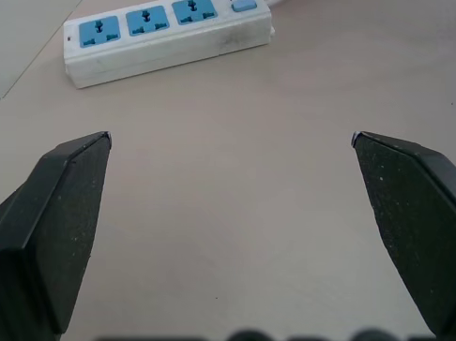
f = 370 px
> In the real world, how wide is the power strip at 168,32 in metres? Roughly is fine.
0.06
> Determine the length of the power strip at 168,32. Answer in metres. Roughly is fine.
0.17
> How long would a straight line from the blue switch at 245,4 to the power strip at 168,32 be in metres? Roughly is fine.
0.07
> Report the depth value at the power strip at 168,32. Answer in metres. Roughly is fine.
0.30
